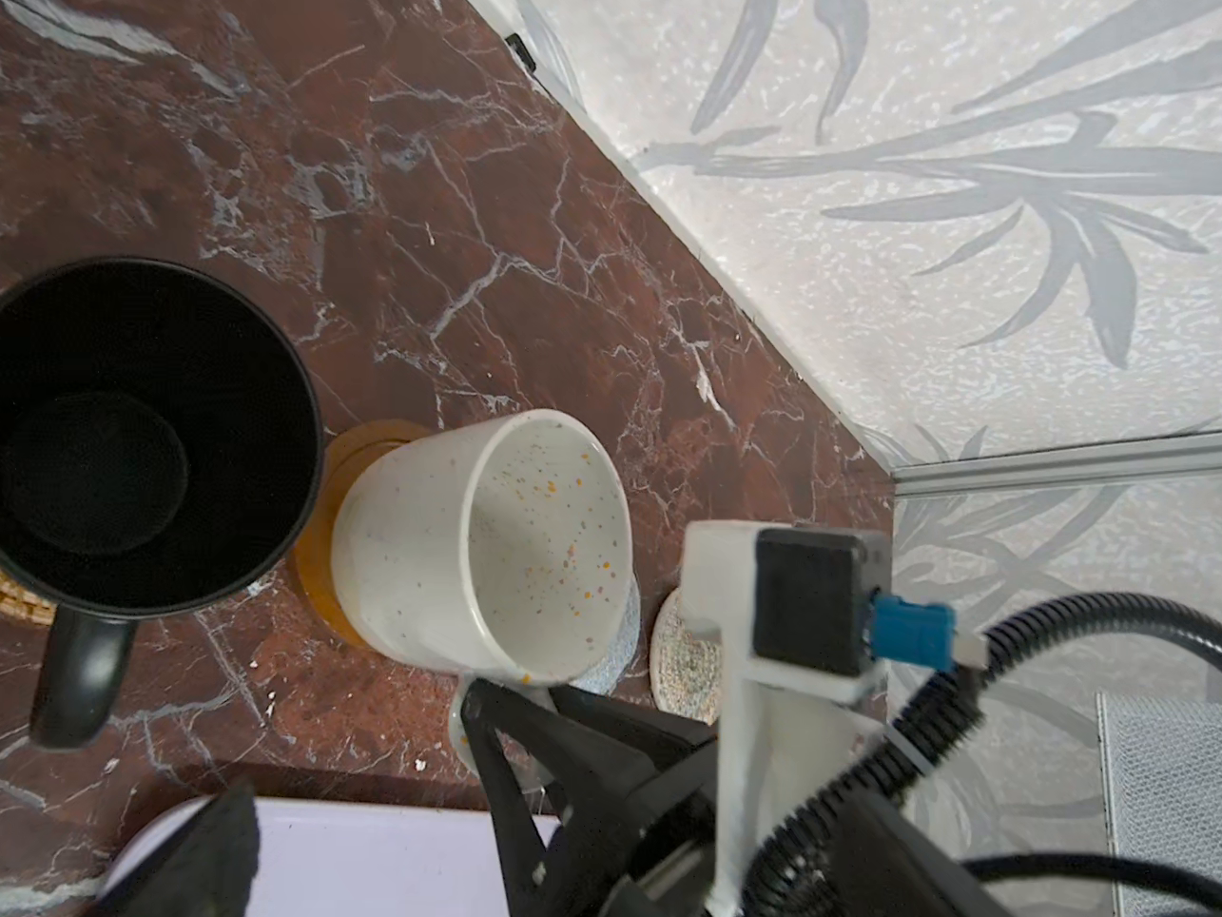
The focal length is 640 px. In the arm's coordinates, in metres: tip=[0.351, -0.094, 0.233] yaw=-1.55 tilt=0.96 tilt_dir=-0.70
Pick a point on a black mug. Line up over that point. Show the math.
Black mug: at (126, 400)
Where the gripper would land: (145, 690)
Gap right in the picture ~ -0.021 m
Gap up in the picture ~ 0.102 m
Picture right, in the arm's axes = (cos(yaw), sin(yaw)) = (cos(-1.55), sin(-1.55)) = (0.021, -1.000)
Picture up, in the arm's axes = (-sin(yaw), cos(yaw)) = (1.000, 0.021)
Move = gap right * picture right + gap up * picture up = -0.021 * (0.021, -1.000) + 0.102 * (1.000, 0.021) = (0.102, 0.023) m
Goal = tip + move = (0.351, -0.094) + (0.102, 0.023) = (0.453, -0.071) m
Distance to move = sqrt(0.102**2 + 0.023**2) = 0.105 m
Already lined up (within 0.02 m)? 0.105 >= 0.02, so no
